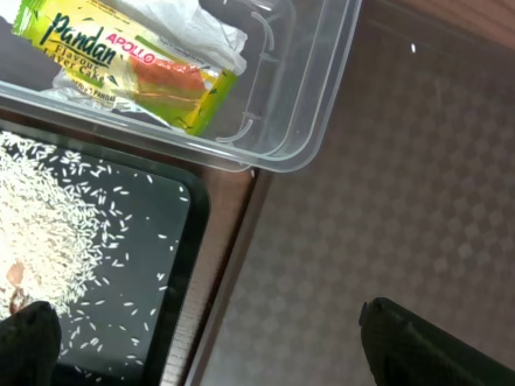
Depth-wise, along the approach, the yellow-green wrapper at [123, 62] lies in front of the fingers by 18.8 cm.
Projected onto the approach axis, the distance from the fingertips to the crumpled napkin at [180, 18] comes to 20.6 cm.
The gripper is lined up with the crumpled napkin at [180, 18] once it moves 1.8 cm to the left and 6.2 cm up.
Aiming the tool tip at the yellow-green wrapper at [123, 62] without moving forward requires 5.5 cm to the left and 3.6 cm up.
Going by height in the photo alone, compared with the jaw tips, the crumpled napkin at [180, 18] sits higher.
